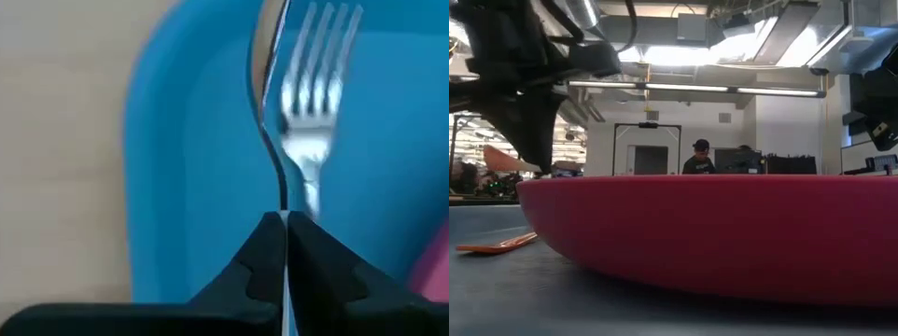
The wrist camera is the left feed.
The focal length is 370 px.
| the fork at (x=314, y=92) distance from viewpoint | 16.5 centimetres |
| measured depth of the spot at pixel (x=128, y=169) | 14.0 centimetres |
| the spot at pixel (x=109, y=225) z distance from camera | 15.7 centimetres |
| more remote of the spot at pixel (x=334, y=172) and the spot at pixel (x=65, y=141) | the spot at pixel (x=334, y=172) |
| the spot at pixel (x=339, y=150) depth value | 17.4 centimetres |
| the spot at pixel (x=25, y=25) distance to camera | 14.3 centimetres |
